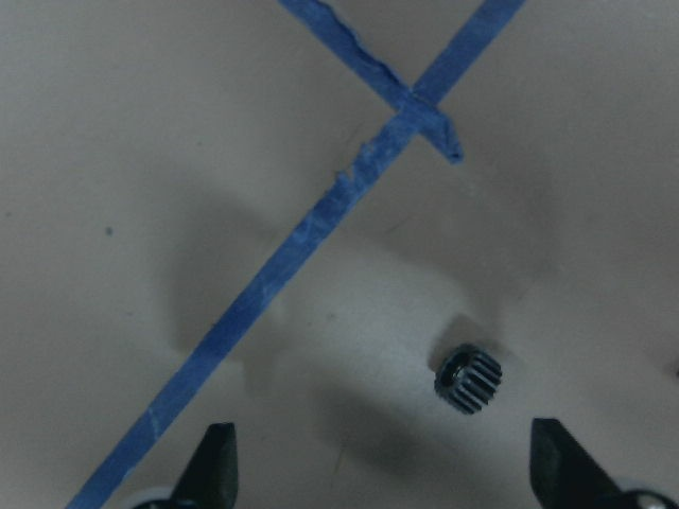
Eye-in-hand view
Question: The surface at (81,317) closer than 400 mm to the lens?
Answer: yes

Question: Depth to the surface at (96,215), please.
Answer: That's 159 mm.

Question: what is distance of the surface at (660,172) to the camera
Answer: About 169 mm.

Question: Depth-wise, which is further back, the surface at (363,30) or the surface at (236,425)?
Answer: That would be the surface at (236,425).

